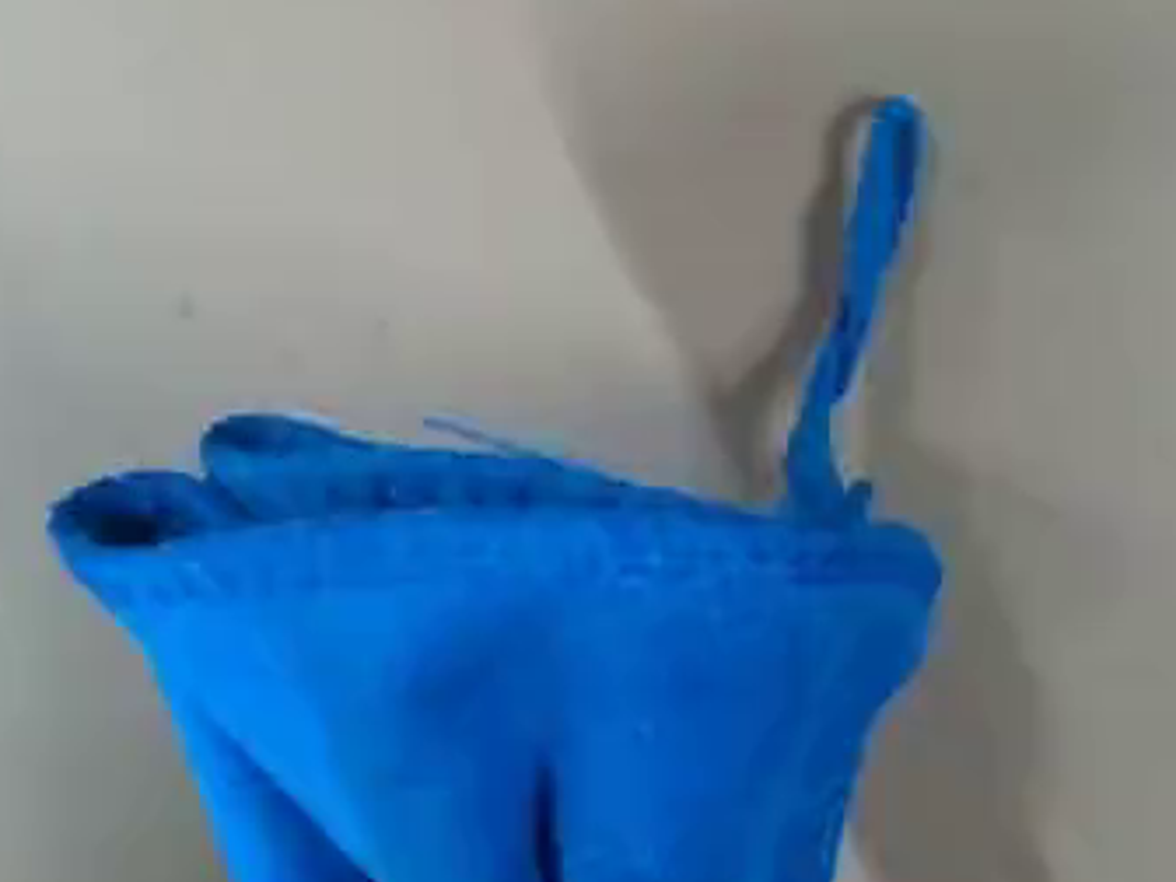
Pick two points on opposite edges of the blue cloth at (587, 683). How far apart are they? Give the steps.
True size ≈ 7.4 cm
Opposite edges: (176, 715), (916, 659)
Size in the image = √((916 - 176)² + (715 - 659)²) = 742 px
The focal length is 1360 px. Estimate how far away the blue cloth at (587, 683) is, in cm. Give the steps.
Depth = focal length × true size / size in the image = 1360 × 7.4 / 742 = 13.6 cm
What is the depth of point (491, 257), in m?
0.21
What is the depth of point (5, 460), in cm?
23.4
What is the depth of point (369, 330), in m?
0.22
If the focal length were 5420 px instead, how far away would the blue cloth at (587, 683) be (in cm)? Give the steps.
Depth = focal length × true size / size in the image = 5420 × 7.4 / 742 = 54.1 cm
